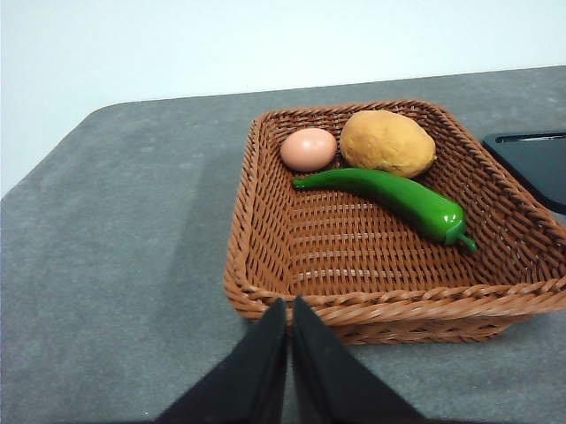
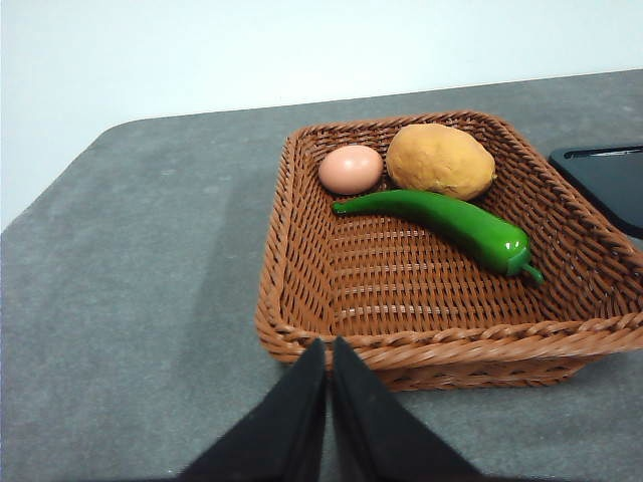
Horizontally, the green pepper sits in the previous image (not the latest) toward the right.
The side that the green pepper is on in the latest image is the right.
